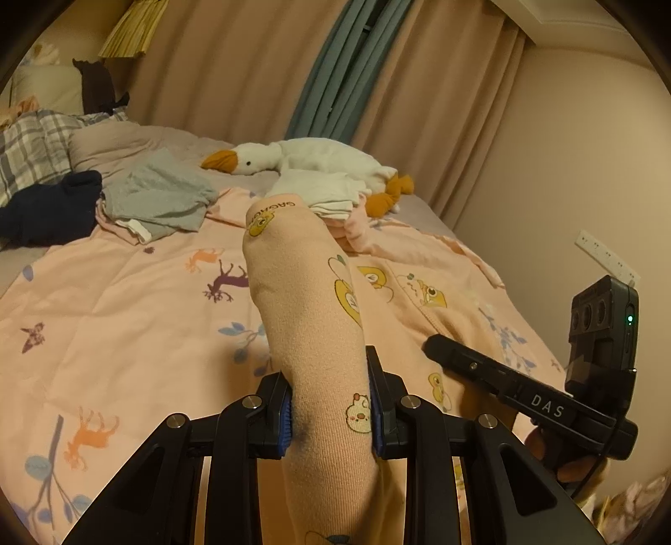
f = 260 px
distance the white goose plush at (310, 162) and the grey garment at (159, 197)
Around 55.1cm
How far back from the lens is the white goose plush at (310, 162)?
Around 85.1cm
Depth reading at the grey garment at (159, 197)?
Around 46.9cm
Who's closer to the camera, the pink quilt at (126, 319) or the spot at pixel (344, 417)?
The spot at pixel (344, 417)
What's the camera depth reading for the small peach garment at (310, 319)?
Around 9.8cm
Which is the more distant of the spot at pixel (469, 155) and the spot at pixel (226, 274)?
The spot at pixel (469, 155)
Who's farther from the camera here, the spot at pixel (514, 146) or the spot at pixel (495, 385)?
The spot at pixel (514, 146)
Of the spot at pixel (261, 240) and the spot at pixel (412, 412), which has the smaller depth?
The spot at pixel (412, 412)
